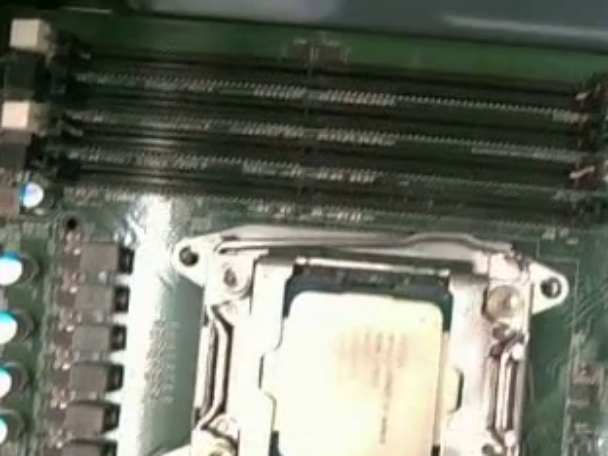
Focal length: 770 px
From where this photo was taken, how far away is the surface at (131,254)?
About 20.9 centimetres from the camera.
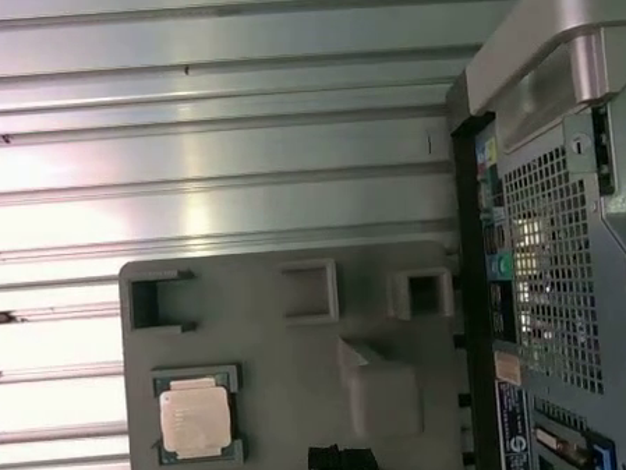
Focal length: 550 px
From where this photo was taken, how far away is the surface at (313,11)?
About 38.7 centimetres from the camera.
